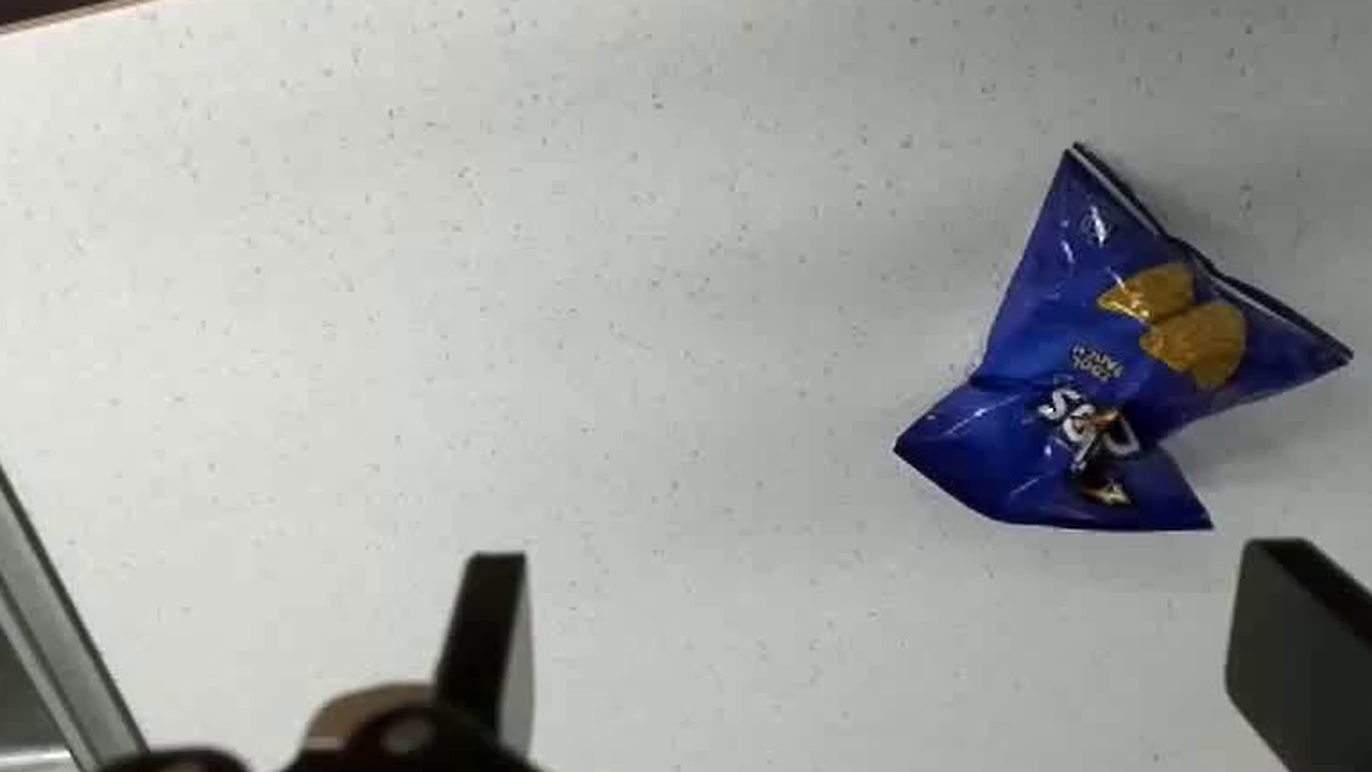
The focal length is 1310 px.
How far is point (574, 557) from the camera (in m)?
0.637
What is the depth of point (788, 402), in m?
0.581
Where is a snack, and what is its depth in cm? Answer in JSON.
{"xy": [1136, 341], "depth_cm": 49.1}
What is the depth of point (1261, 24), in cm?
48.4
